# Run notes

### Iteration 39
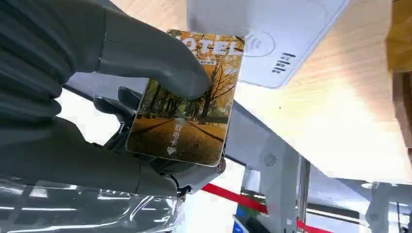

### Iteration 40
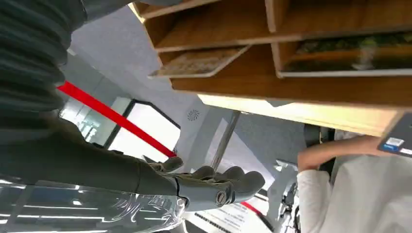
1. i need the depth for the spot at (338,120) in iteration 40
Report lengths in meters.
0.37
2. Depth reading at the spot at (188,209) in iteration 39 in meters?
3.39
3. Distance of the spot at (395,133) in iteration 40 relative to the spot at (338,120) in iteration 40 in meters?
0.08
